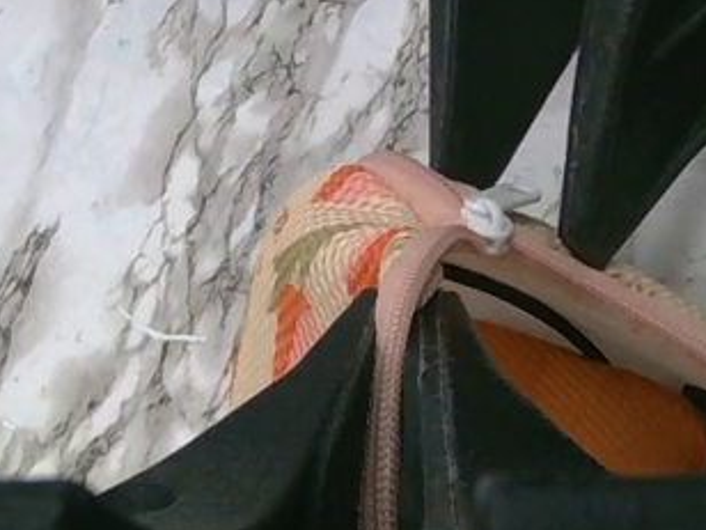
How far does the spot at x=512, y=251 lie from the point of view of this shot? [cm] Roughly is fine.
about 18cm

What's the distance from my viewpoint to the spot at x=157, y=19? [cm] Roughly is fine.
about 42cm

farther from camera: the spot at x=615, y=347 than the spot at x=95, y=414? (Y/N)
N

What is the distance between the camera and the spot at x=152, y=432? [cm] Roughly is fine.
about 35cm

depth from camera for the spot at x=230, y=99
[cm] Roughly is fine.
about 39cm

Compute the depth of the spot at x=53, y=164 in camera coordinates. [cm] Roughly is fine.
about 41cm

